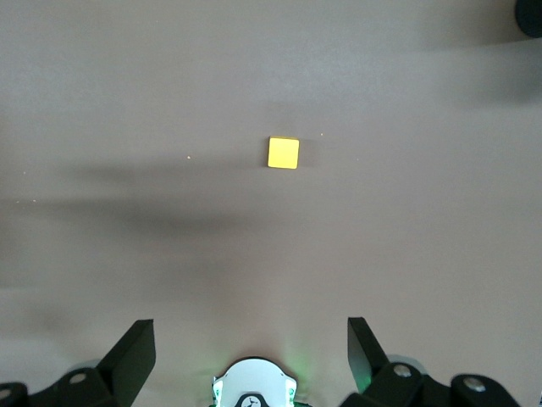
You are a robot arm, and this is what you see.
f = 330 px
(1) Report the yellow block located at (283, 147)'s offset above or below the gripper's aim line in the gripper frame. Measure in mm.
Solution: up: 110
(2) Tell me which way, left or right, the TCP should go for the yellow block located at (283, 147).
Solution: right
